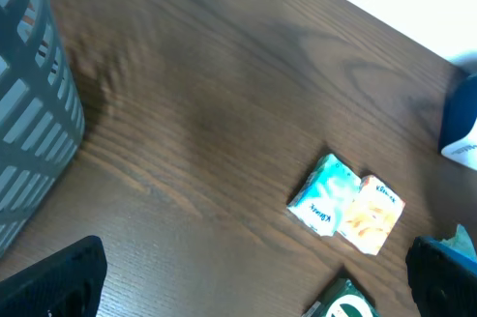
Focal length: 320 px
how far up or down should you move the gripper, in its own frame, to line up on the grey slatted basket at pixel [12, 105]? up 2.1 cm
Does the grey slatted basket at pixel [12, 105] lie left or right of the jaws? left
